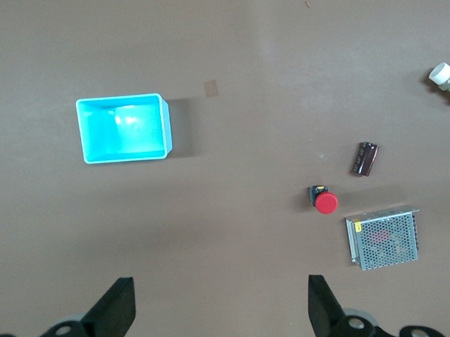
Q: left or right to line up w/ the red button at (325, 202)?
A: Right!
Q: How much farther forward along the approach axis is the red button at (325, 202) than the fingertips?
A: Roughly 34.1 cm.
